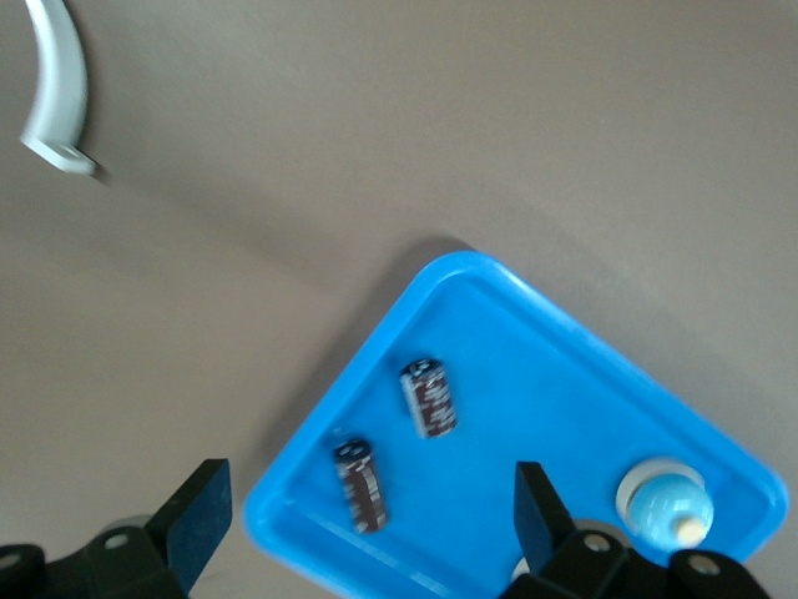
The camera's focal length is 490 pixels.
- Viewing this photo upside down, on which side of the white curved clip does the dark cylindrical capacitor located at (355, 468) appear: left or right?
= left
- A vertical line starts at the photo's centre and slides sideways. To cross the white curved clip before reaching a side edge, which way should it slide, left or right?
= left
- Turn the image upside down: which of the white curved clip or the dark cylindrical capacitor would now appear lower?
= the white curved clip
